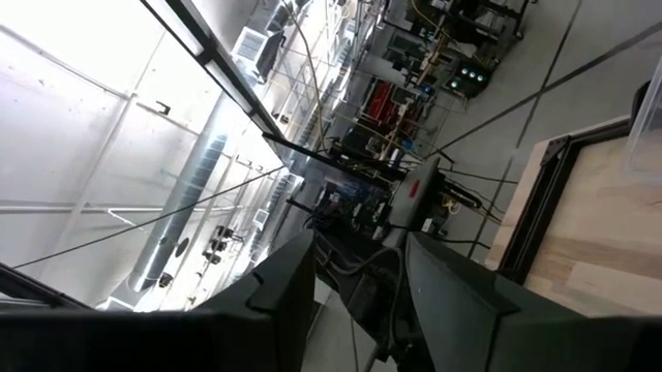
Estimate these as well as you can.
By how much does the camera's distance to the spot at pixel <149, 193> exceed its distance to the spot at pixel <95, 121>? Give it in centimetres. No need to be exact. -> 90 centimetres
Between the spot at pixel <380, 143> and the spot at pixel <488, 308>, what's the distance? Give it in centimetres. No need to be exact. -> 526 centimetres
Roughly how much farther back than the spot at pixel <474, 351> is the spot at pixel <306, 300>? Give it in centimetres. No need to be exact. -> 2 centimetres
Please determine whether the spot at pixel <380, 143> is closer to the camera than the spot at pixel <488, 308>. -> No
